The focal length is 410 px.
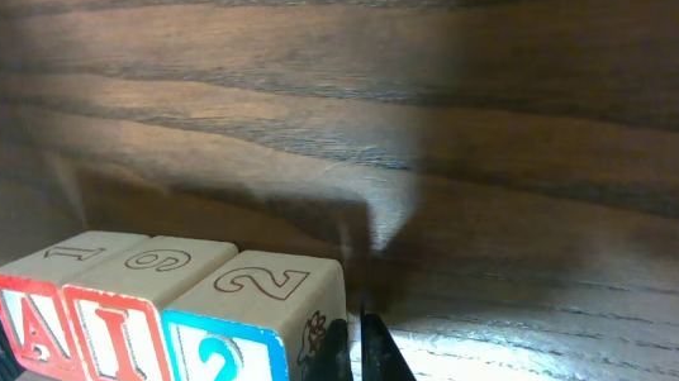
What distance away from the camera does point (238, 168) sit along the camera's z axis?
0.340 feet

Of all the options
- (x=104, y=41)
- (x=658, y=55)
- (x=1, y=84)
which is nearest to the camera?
(x=658, y=55)

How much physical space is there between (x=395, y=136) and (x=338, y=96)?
0.049 feet

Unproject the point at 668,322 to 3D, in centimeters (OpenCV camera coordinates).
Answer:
(6.2, 2.5, 7.6)

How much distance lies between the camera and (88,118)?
0.12 metres

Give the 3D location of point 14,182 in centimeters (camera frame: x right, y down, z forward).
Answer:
(-11.2, -0.3, 14.2)

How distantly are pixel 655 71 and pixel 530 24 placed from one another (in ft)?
0.07

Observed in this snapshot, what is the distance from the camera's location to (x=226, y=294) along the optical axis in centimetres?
8.7

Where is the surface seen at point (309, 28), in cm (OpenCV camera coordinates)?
(-0.6, -3.4, 8.7)

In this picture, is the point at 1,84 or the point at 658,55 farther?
the point at 1,84

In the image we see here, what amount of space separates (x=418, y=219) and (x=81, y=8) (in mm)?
103

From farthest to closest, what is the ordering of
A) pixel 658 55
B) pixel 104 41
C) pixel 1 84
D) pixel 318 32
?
pixel 1 84
pixel 104 41
pixel 318 32
pixel 658 55

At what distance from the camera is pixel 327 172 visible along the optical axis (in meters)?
0.10

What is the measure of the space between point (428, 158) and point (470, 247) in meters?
0.02

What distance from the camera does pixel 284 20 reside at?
8.9 centimetres

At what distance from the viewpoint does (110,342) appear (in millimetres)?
93

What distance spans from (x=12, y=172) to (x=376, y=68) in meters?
0.13

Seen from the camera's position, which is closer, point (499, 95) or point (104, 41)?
point (499, 95)

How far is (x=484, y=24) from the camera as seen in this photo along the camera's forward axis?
7.5cm

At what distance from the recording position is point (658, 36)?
66 mm

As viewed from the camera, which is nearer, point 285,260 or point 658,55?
point 658,55

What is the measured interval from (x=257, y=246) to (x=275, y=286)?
0.84 inches

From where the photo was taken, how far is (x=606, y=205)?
7.5 centimetres
